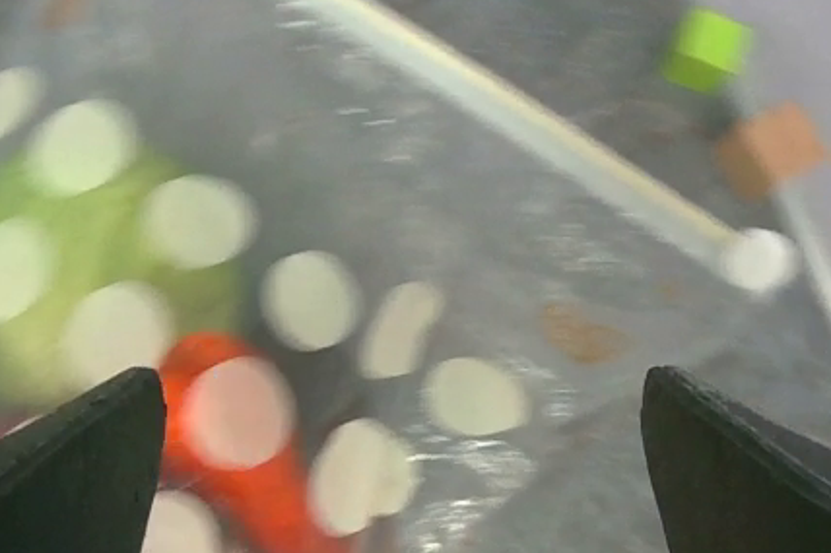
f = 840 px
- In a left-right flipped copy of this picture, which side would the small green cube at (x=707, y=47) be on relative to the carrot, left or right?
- left
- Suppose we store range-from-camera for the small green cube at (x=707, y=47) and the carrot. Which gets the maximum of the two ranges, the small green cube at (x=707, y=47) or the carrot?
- the small green cube
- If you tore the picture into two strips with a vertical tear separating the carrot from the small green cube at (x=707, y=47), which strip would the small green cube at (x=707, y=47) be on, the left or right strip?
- right
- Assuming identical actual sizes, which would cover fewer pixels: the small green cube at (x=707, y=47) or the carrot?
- the small green cube
